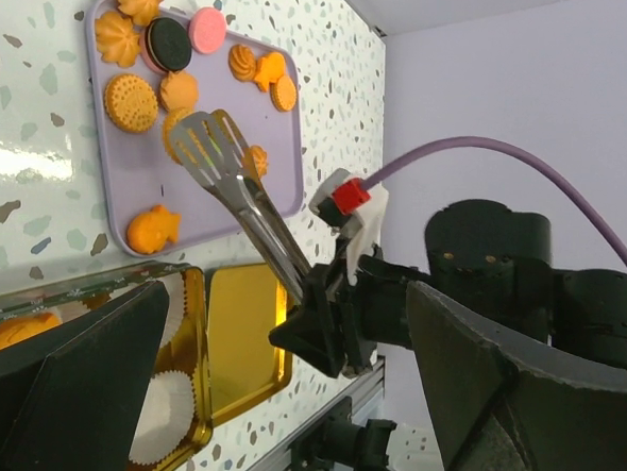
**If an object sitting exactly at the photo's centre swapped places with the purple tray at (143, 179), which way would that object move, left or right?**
Left.

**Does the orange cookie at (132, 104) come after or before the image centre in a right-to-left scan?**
After.

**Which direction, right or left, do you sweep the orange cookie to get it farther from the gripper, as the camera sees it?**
Left.

